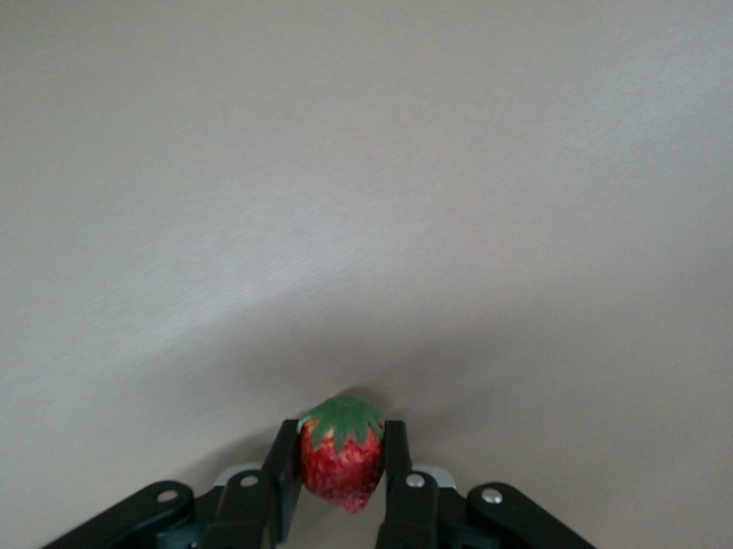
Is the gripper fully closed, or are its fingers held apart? The gripper's fingers are partly closed, held apart by the object between them.
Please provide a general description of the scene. Two black gripper fingers with metal screws hold a red strawberry with a green top. Behind them is a plain, pale grey surface with soft shadows and no other objects in view.
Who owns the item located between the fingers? The photo cannot show that.
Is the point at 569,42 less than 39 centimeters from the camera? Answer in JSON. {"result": true}
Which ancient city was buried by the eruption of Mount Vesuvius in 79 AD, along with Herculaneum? Pompeii.
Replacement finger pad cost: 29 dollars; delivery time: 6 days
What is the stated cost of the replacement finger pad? 29 dollars.
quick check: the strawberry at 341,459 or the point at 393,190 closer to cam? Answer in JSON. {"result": "strawberry at 341,459"}
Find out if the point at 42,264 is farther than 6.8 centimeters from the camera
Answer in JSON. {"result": true}
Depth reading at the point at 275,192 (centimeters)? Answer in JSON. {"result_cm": 17.1}
